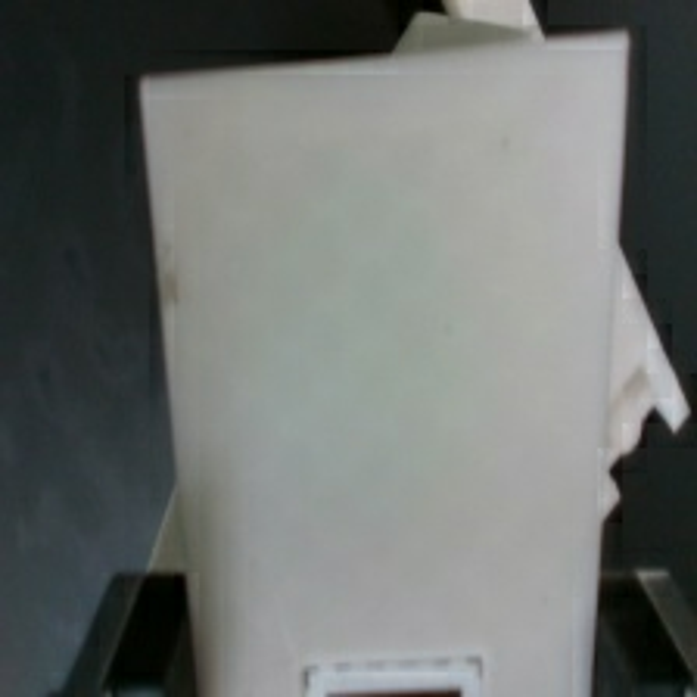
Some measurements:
Operator: So which is further, the spot at pixel (85,101) or the spot at pixel (259,253)?
A. the spot at pixel (85,101) B. the spot at pixel (259,253)
Robot: A
Operator: Check: the spot at pixel (284,552) nearer than 11 centimeters to camera?
A. No B. Yes
Robot: B
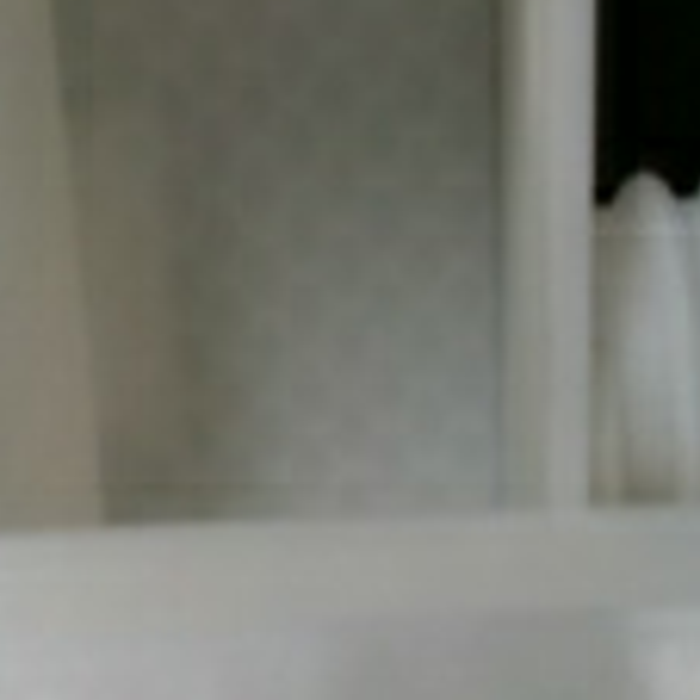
Operator: So which is further, the spot at pixel (312,449) or the spot at pixel (27,511)?
A. the spot at pixel (27,511) B. the spot at pixel (312,449)
Robot: B
Operator: Check: the spot at pixel (232,21) nearer than 8 centimeters to camera?
A. No B. Yes
Robot: A
